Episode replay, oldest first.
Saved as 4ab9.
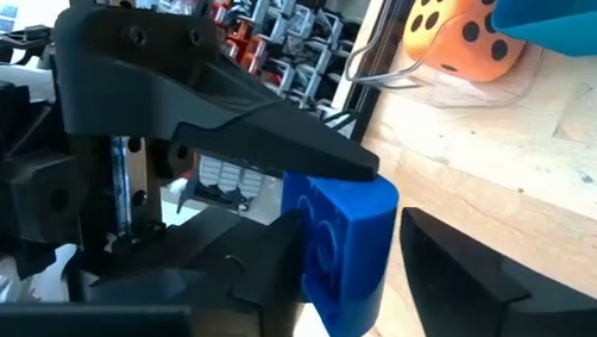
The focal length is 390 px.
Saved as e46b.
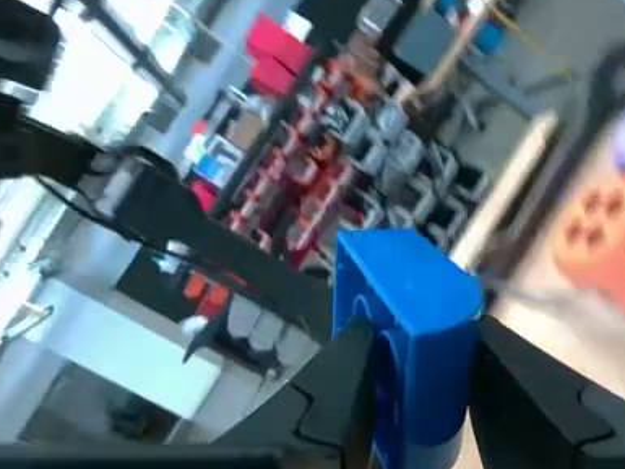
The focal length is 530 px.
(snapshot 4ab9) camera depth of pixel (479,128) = 14in
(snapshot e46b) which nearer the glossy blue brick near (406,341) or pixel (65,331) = the glossy blue brick near (406,341)
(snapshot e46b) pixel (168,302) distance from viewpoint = 194in
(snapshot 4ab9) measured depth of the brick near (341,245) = 4in
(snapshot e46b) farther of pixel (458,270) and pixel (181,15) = pixel (181,15)
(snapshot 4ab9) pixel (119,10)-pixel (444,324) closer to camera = pixel (444,324)
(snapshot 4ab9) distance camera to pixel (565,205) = 10in
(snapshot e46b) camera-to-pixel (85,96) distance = 170in
